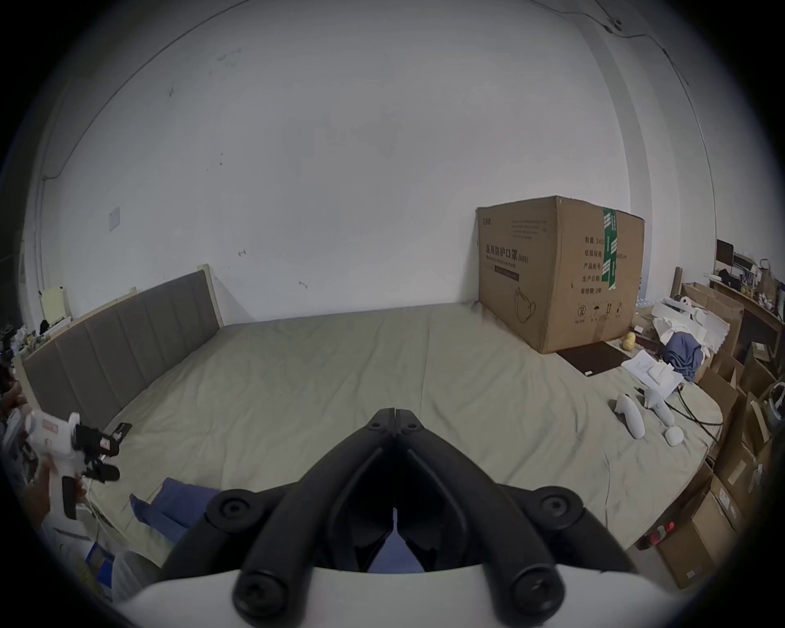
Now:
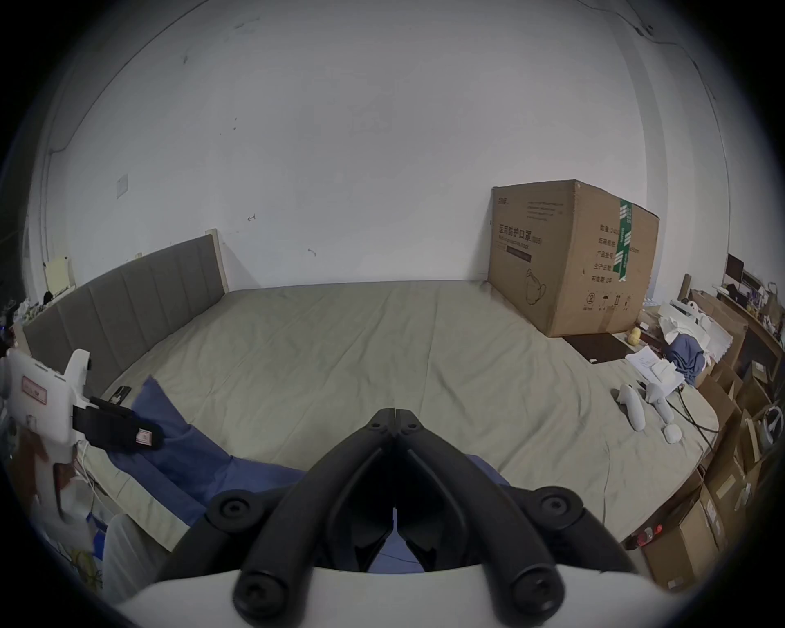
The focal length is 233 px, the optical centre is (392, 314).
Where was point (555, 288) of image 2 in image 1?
[544, 304]
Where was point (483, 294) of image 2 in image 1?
[474, 316]
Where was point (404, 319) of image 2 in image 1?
[397, 348]
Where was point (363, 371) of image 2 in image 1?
[358, 404]
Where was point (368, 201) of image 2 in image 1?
[356, 231]
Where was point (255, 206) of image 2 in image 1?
[245, 240]
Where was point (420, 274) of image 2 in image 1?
[411, 300]
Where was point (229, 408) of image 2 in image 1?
[229, 446]
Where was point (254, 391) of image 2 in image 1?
[252, 428]
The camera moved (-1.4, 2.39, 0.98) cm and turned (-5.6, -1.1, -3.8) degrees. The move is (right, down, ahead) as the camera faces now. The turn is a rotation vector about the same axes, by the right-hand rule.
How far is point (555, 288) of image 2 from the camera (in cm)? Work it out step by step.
Match in image 1: (544, 304)
Lens distortion: too large to triangulate
Estimated depth ≈ 61.2 cm
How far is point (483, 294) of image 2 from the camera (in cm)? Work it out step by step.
Match in image 1: (474, 316)
Lens distortion: small
Corrected for the turn = (474, 316) rotated by (5.6, 1.1, 3.8) degrees = (480, 299)
Parallax in y = 299 - 294 = 5 px, too small to triangulate
Estimated depth ≈ 97.6 cm
